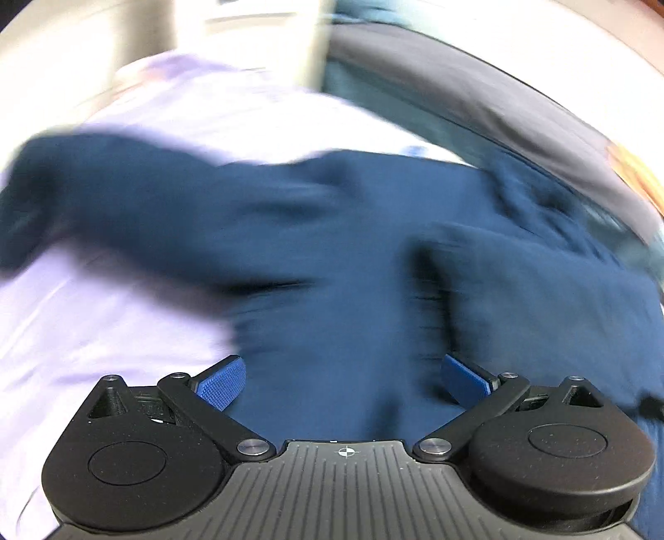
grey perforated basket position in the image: No grey perforated basket visible
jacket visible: True
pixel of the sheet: (x=103, y=327)
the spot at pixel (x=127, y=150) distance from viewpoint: 171 millimetres
